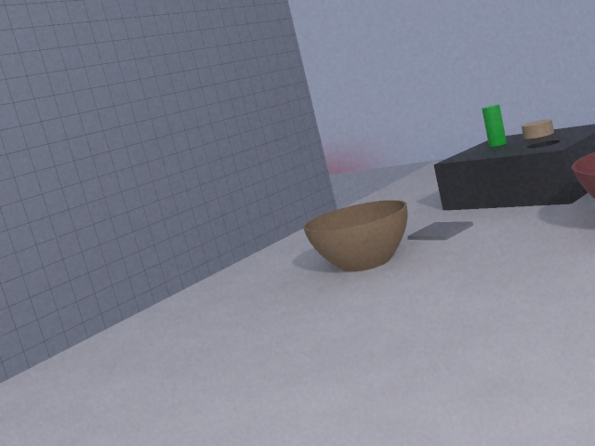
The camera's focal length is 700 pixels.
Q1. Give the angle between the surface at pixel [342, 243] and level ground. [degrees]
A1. 72 degrees.

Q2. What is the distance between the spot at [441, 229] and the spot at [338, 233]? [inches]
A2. 6.7 inches.

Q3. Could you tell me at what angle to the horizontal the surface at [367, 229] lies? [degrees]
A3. 82 degrees.

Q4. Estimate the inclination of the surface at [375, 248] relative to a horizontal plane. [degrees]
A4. 60 degrees.

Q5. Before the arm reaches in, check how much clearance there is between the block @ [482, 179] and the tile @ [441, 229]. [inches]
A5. 2.9 inches.

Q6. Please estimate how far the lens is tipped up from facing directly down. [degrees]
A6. 79 degrees.

